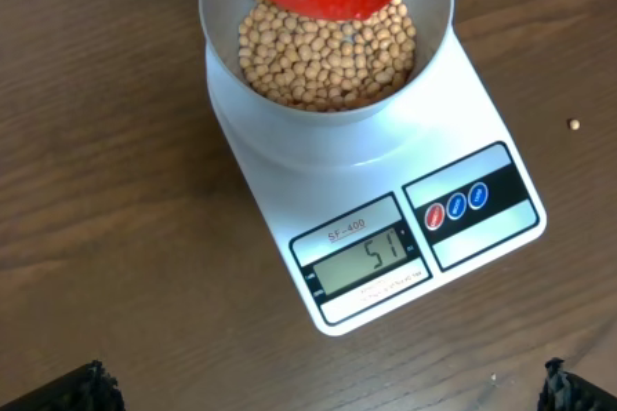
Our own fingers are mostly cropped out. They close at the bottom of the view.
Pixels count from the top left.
<question>How far ahead of your fingertips is the white scale seen at (x=362, y=170), counting only the way the gripper faces?</question>
<answer>Roughly 18.0 centimetres</answer>
<question>For the tool to point directly at the single stray bean seen at (x=573, y=124), does it move up or down in the camera picture?</question>
<answer>Up</answer>
<question>From the jaws, how far left or right is the white scale seen at (x=362, y=170)?</question>
<answer>Right by 1.7 centimetres</answer>
<question>Is the display seen at (x=362, y=259) within a radius of 7.2 centimetres around the gripper fingertips? Write 1 for yes and 0 for no.</question>
<answer>0</answer>
<question>Left or right of the gripper: the single stray bean seen at (x=573, y=124)?</question>
<answer>Right</answer>
